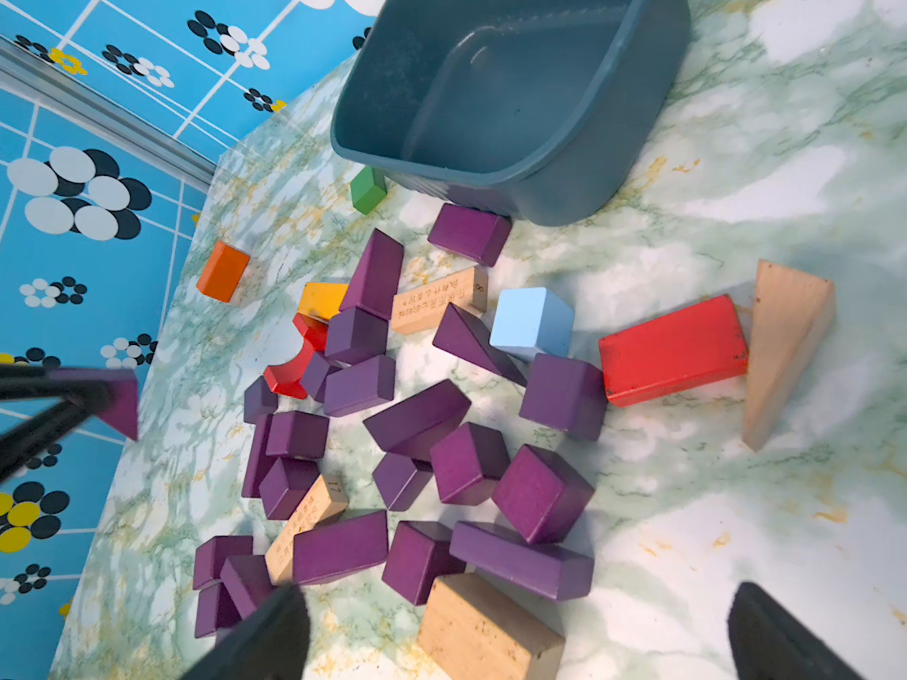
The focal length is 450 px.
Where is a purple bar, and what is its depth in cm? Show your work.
Location: (523, 561)
Edges: (451, 538), (590, 584)
Apparent span = sqrt((590 - 451)**2 + (584 - 538)**2) = 146 px
True span ~ 6.5 cm
Distance = focal length * true span / apparent span = 450 * 6.5 / 146 = 20.0 cm
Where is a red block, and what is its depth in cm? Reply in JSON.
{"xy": [672, 350], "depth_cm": 19.3}
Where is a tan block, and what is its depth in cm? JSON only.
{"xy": [489, 649], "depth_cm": 18.4}
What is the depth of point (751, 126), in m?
0.217
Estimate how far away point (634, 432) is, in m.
0.207
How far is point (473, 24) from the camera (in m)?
0.354
